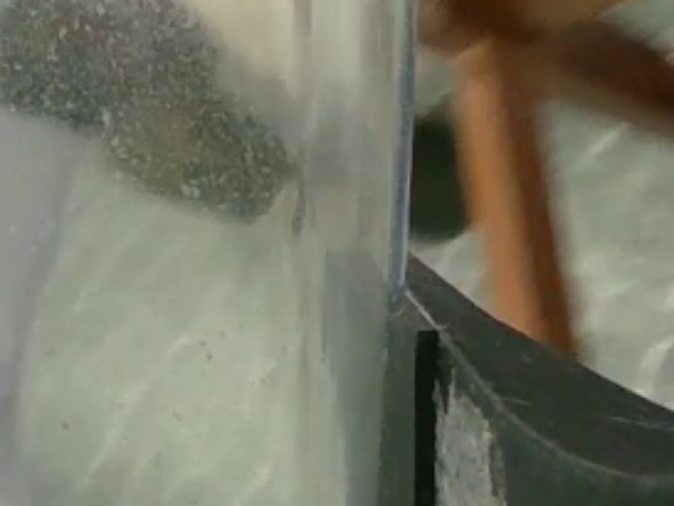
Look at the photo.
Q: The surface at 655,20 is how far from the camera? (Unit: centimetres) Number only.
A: 53.2
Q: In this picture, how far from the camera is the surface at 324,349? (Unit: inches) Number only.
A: 4.2
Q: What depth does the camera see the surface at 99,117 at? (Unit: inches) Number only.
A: 3.4
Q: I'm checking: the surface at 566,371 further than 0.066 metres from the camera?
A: yes
